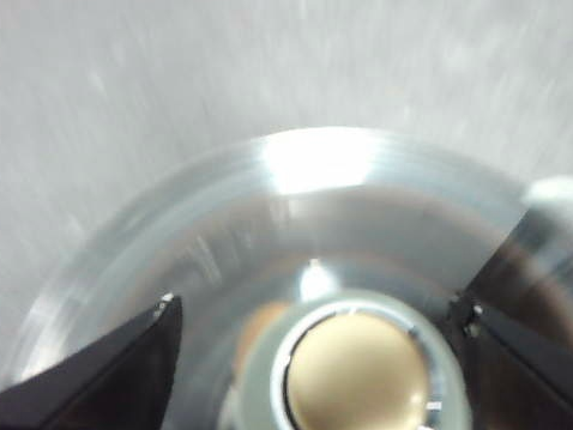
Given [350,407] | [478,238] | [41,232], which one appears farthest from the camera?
[41,232]

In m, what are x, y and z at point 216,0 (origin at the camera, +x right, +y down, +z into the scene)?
(-0.064, -0.198, 0.502)

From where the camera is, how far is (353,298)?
0.169m

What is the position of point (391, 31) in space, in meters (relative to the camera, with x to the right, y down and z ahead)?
(0.092, -0.162, 0.473)

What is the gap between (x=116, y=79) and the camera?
468 millimetres

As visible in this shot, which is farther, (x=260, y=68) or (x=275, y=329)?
(x=260, y=68)

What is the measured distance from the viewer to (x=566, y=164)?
403mm

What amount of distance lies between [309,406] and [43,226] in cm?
31.8

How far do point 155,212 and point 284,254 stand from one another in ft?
0.214

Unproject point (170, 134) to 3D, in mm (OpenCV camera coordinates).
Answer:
(-92, -64, 438)

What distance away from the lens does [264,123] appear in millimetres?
437

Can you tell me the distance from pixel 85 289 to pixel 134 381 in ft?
0.455

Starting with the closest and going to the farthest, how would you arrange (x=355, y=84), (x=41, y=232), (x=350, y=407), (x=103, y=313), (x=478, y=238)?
(x=350, y=407), (x=103, y=313), (x=478, y=238), (x=41, y=232), (x=355, y=84)

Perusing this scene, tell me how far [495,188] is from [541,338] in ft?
0.509

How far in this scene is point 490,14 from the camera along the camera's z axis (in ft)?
1.557

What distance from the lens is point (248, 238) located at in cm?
25.8

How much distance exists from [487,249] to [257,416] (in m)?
0.144

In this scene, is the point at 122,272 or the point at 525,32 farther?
the point at 525,32

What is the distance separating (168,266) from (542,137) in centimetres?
31.5

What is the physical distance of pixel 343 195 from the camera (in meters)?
0.263

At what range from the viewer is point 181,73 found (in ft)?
1.525

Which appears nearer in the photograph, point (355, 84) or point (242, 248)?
point (242, 248)

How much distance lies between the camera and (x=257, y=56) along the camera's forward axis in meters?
0.469
